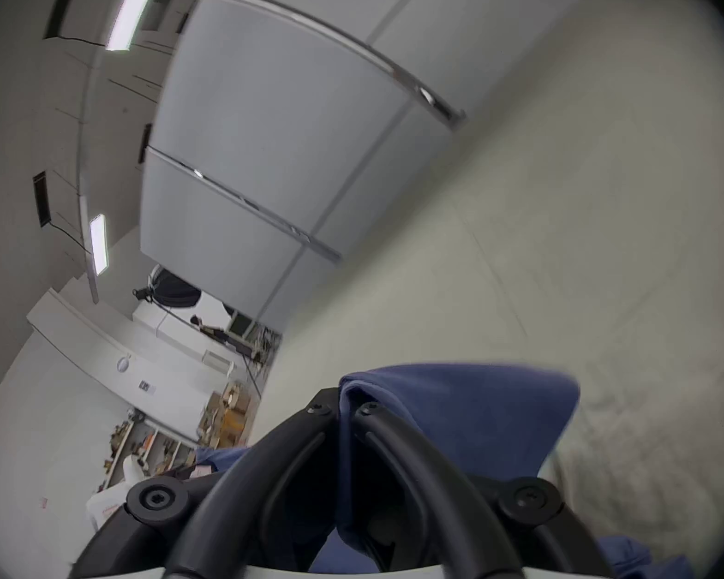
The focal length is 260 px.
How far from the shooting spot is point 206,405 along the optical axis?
4565mm

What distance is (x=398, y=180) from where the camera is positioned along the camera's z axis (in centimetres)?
125.0

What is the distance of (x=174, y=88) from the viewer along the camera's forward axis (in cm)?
88.7

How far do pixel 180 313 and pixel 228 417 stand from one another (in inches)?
143.40

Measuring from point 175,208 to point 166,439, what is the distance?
5.243m

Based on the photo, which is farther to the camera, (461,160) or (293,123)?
(293,123)

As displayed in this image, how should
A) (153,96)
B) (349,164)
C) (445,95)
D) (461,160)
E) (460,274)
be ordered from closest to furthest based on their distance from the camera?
1. (460,274)
2. (461,160)
3. (445,95)
4. (349,164)
5. (153,96)

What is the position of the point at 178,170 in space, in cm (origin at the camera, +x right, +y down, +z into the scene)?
(-110.5, -73.0, 122.3)

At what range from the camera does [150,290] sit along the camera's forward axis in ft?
8.988

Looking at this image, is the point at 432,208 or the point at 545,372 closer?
the point at 545,372

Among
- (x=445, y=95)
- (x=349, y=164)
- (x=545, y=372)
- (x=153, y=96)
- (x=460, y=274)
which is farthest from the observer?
(x=153, y=96)

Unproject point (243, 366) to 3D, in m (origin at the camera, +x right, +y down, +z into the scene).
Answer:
(-2.439, 1.610, 4.934)

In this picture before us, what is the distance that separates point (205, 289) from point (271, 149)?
1.305 meters

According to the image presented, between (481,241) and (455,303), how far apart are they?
11.4cm

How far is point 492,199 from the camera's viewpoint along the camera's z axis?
1.402ft

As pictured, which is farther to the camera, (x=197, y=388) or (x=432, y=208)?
(x=197, y=388)

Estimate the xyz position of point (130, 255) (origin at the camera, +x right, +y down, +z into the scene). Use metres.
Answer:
(-6.751, -0.982, 5.648)

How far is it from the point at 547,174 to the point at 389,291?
41.1 centimetres

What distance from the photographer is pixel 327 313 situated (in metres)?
0.913

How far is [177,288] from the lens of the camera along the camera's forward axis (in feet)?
9.661

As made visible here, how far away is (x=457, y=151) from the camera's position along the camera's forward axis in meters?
0.646

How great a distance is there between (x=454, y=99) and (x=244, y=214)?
1300 millimetres

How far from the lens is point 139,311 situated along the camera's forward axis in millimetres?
4703
